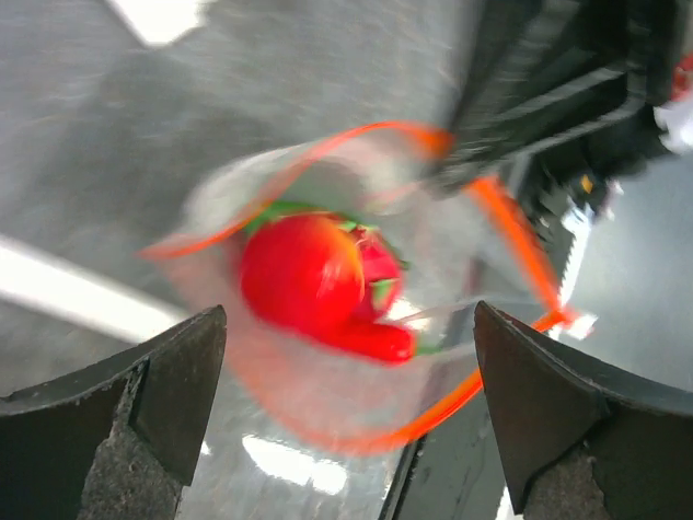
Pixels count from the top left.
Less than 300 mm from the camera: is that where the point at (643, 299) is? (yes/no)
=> No.
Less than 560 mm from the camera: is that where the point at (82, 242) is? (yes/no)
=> Yes.
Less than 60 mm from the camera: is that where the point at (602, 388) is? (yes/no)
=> No.
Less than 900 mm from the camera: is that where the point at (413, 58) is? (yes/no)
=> Yes.
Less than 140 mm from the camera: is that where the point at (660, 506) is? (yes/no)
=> Yes.
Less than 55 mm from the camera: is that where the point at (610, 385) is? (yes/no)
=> No.
